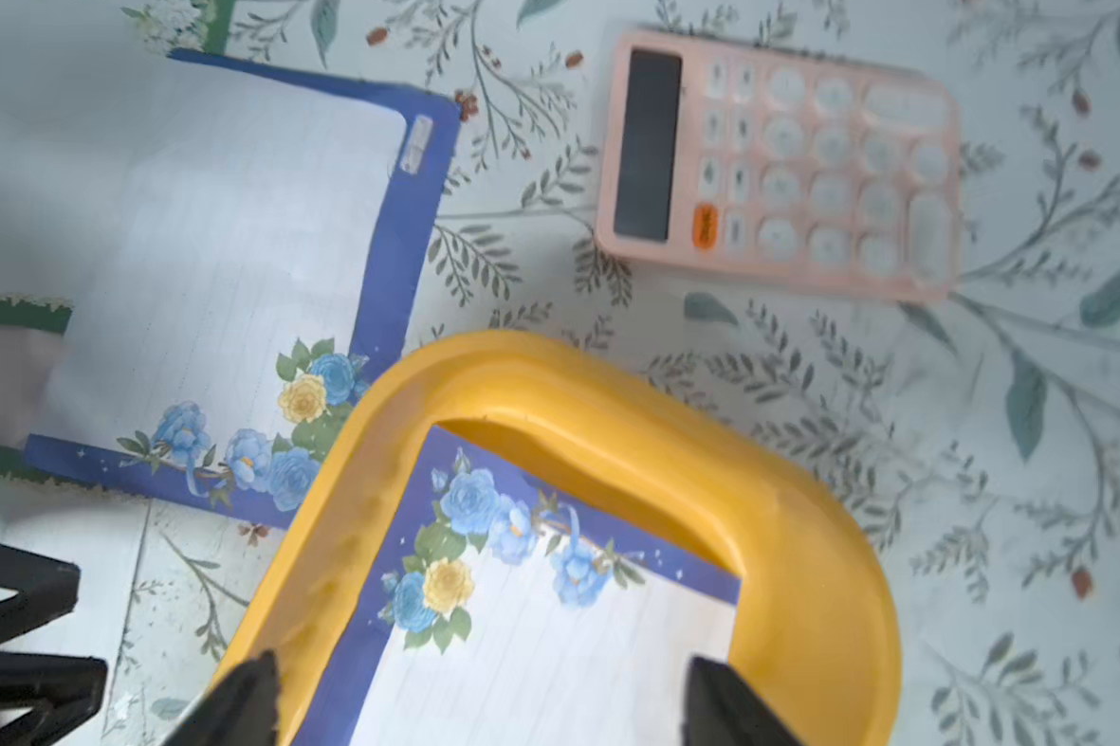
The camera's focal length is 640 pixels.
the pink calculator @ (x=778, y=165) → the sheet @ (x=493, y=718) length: 22.2cm
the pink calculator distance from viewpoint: 25.5cm
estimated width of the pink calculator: 9.1cm
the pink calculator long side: 14.3cm
